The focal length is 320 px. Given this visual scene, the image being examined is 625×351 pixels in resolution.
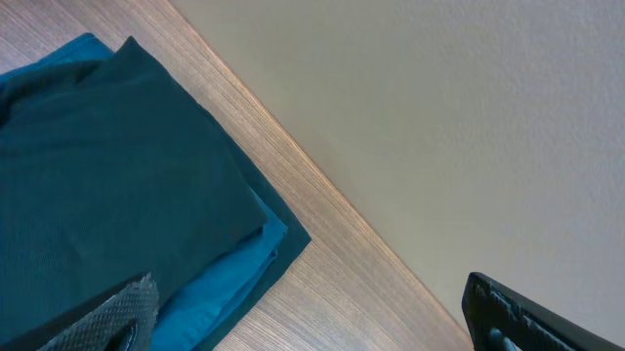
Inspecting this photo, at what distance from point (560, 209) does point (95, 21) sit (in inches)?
23.52

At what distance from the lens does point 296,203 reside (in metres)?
0.494

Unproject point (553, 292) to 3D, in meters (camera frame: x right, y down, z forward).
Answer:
(0.360, 0.174, 0.469)

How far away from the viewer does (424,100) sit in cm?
36.3

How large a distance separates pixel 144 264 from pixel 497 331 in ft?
0.694

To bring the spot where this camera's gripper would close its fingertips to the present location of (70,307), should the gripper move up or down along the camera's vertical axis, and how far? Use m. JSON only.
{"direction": "down", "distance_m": 0.044}

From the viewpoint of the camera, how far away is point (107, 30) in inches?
15.13

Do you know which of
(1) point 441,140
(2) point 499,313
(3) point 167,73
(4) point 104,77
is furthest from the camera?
(1) point 441,140

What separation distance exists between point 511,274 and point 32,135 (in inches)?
23.33

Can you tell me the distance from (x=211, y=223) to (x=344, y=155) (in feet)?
0.914

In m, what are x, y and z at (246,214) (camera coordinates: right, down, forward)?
(-0.058, 0.033, 0.279)

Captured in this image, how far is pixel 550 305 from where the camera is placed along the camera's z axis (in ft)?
1.614

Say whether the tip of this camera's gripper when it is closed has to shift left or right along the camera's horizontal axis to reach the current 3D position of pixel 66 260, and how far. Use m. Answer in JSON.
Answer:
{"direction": "left", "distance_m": 0.148}

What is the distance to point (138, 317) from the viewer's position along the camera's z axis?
3.34 inches

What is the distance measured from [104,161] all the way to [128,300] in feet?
0.561

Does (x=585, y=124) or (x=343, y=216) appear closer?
(x=585, y=124)

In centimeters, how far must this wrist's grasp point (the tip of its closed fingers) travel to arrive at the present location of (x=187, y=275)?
18.1

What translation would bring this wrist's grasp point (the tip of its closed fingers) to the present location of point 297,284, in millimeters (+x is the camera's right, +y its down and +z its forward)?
(-21, 122, 360)

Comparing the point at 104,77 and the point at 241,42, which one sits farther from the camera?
the point at 241,42

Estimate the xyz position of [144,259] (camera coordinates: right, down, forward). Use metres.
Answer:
(-0.115, 0.057, 0.214)

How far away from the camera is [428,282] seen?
0.620 m

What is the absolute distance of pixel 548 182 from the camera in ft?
1.158

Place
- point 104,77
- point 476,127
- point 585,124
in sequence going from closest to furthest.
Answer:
1. point 104,77
2. point 585,124
3. point 476,127

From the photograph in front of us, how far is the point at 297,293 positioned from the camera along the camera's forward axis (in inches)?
17.74

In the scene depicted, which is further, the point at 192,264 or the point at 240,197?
the point at 240,197

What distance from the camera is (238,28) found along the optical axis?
42.2 centimetres

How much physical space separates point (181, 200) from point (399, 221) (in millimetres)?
389
